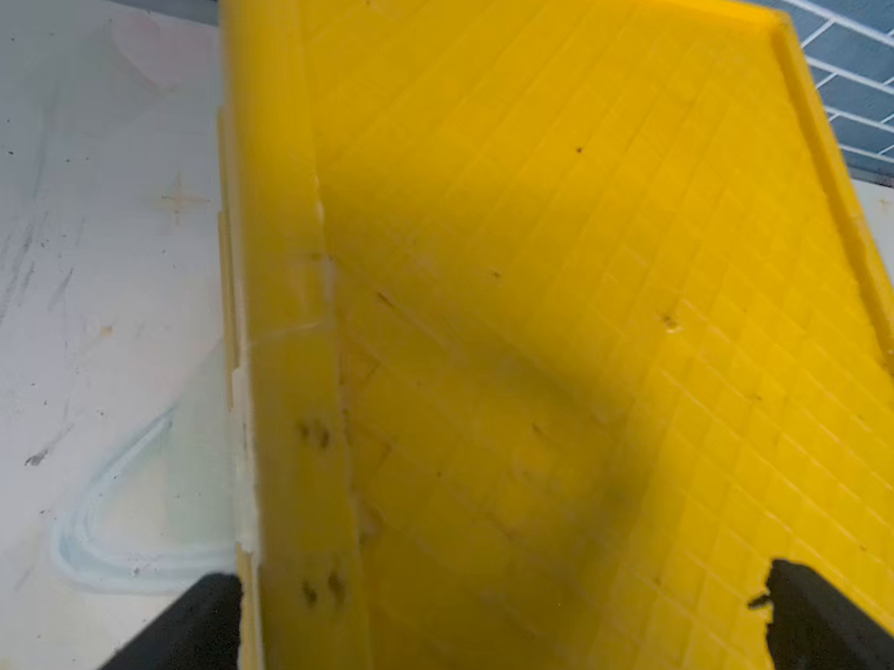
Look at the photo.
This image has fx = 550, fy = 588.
[request] How far is the yellow plastic drawer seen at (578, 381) beyond where the jaws currently end, along the gripper axis?
A) 116 mm
B) 31 mm
C) 227 mm
D) 60 mm
[reply] B) 31 mm
[request] In the wrist-mounted camera's picture, how far above or below the tool's aim does the yellow plastic drawer appear?
[reply] up by 15 mm
[request] Would the gripper have to move left or right to meet the yellow plastic drawer?
A) left
B) right
[reply] B) right
